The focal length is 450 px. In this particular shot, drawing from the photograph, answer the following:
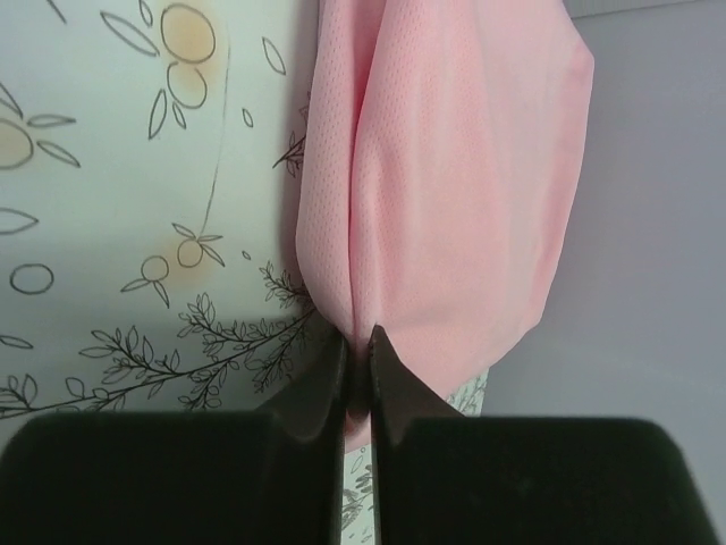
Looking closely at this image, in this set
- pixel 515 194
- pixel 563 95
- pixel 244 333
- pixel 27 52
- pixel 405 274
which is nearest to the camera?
pixel 27 52

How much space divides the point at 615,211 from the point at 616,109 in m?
0.072

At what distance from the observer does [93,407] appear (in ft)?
0.305

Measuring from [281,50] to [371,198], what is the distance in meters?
0.046

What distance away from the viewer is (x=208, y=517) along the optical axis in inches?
1.15

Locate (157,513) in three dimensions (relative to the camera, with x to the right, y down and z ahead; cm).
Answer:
(-1.4, 1.6, 2.9)

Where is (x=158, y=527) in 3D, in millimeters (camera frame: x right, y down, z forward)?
(-13, 16, 29)

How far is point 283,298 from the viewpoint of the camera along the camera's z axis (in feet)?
0.441

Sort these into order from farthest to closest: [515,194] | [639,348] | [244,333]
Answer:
1. [639,348]
2. [515,194]
3. [244,333]

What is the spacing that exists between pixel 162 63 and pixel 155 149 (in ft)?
0.057

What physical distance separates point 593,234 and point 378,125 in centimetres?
25.6

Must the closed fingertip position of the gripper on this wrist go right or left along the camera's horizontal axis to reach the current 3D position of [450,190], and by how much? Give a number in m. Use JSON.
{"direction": "right", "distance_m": 0.034}

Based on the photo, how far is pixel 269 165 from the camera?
0.120 meters

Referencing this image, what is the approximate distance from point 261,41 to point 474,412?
291 millimetres

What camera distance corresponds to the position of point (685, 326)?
296 millimetres

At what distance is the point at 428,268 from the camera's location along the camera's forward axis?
0.539 ft

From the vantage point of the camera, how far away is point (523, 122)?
220mm

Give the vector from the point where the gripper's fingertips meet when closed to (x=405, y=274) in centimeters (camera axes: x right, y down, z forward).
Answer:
(1.6, -2.0, 0.1)

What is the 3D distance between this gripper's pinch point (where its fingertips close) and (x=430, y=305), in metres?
0.036

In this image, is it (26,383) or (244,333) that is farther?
(244,333)

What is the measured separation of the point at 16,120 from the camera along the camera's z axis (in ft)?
0.240

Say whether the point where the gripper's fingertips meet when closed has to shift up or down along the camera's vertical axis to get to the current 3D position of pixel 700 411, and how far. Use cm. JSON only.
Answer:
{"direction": "down", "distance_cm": 7.0}

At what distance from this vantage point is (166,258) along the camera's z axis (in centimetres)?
10.0

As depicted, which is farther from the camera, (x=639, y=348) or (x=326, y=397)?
(x=639, y=348)

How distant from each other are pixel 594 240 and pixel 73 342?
32.9 centimetres

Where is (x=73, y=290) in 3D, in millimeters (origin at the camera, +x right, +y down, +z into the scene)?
(-56, 2, 85)

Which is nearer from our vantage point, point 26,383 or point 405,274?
point 26,383
